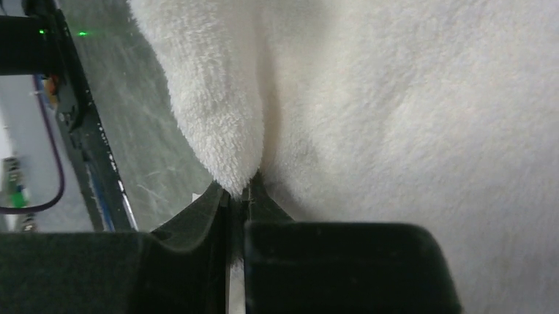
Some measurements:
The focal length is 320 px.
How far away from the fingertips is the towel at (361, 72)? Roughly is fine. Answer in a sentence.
The distance from the fingertips to the towel at (361, 72) is 3 inches.

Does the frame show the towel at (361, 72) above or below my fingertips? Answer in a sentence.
The towel at (361, 72) appears above the fingertips in the frame.

